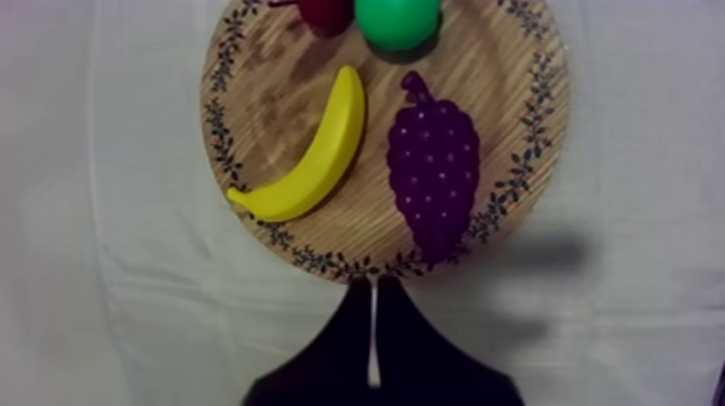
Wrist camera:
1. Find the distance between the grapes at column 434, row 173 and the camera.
28.3 cm.
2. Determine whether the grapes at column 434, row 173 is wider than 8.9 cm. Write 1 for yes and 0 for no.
0
